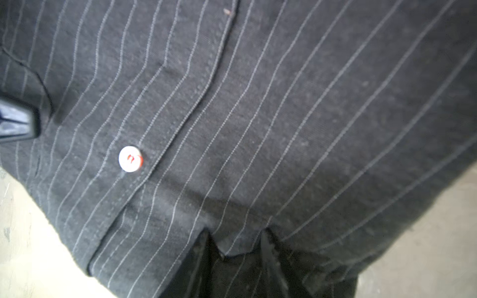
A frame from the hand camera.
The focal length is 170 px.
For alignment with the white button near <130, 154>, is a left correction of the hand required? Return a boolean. true
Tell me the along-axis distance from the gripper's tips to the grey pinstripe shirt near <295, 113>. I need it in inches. 0.6 in forward.
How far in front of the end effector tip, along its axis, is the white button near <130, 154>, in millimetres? 26 mm from the fingertips.
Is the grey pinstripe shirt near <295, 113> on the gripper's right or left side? Right, no doubt.
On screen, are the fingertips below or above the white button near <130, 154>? The fingertips appear below the white button near <130, 154> in the shot.
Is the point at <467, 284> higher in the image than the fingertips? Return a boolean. False.
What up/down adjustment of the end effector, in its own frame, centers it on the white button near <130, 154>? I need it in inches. Shift 1.5 in up.
